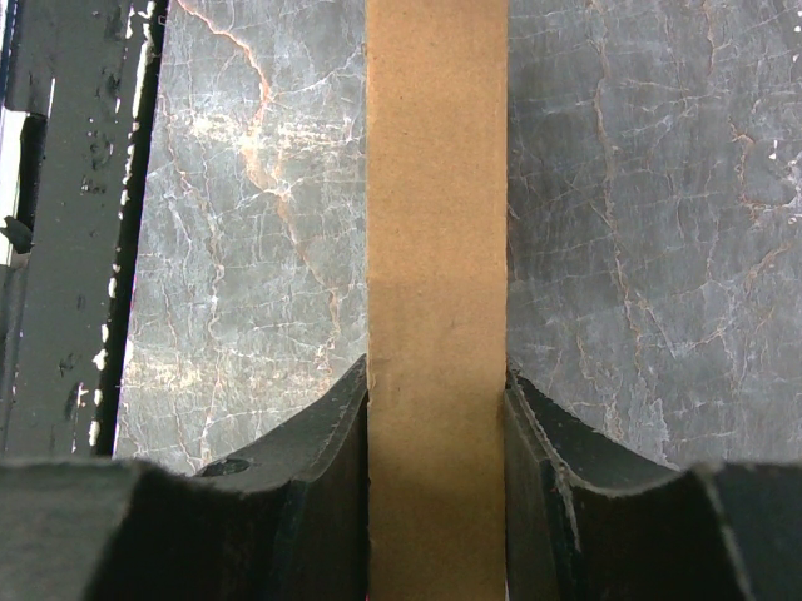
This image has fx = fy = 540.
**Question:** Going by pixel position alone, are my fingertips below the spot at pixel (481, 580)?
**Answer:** No.

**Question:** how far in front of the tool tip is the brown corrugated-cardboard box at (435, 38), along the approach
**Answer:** I'd say 0.028 meters.

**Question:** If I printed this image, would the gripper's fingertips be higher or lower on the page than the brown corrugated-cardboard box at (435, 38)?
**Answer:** In the image, the gripper's fingertips appear lower than the brown corrugated-cardboard box at (435, 38).

